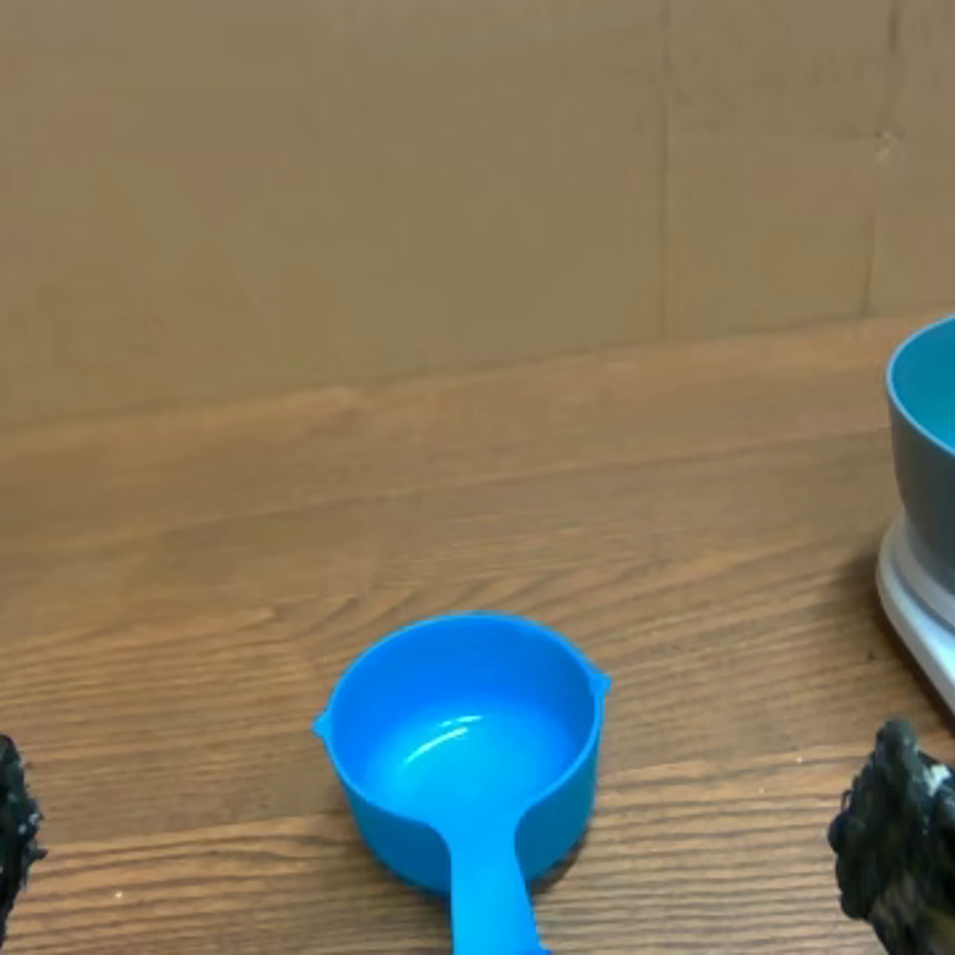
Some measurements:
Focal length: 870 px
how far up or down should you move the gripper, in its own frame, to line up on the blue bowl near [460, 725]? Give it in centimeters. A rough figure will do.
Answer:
15 cm down.
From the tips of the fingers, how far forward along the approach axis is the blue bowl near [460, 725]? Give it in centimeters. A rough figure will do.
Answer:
17 cm.
